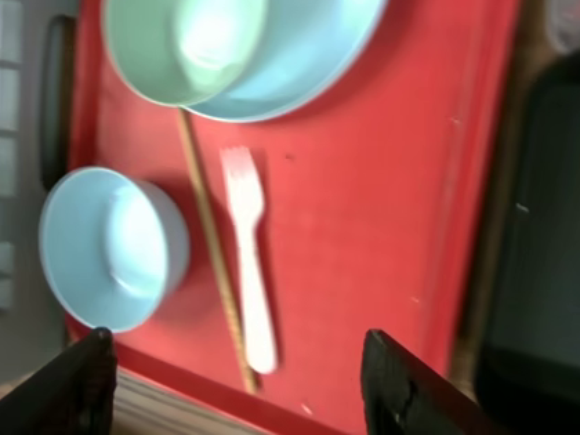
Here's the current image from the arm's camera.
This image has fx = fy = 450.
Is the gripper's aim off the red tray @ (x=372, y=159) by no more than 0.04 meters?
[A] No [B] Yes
[A] No
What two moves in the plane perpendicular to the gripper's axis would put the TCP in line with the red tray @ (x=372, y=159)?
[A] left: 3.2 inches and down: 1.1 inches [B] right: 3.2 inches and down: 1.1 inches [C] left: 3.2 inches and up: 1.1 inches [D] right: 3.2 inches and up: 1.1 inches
[B] right: 3.2 inches and down: 1.1 inches
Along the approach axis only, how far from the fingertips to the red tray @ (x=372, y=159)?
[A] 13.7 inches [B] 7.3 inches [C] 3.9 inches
[B] 7.3 inches
